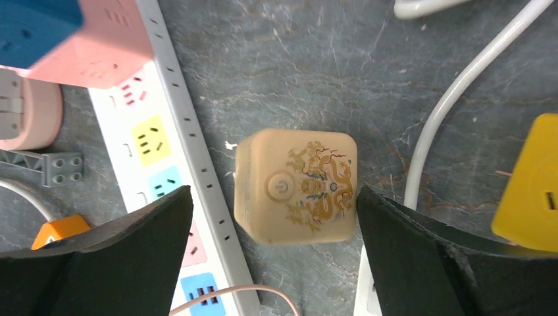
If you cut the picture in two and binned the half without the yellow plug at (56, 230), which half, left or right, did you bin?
right
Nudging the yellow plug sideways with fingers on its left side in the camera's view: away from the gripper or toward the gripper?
toward the gripper
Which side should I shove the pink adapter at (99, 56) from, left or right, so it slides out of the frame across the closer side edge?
right
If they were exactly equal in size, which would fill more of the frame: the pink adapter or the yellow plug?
the pink adapter
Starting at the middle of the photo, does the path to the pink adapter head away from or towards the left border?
towards
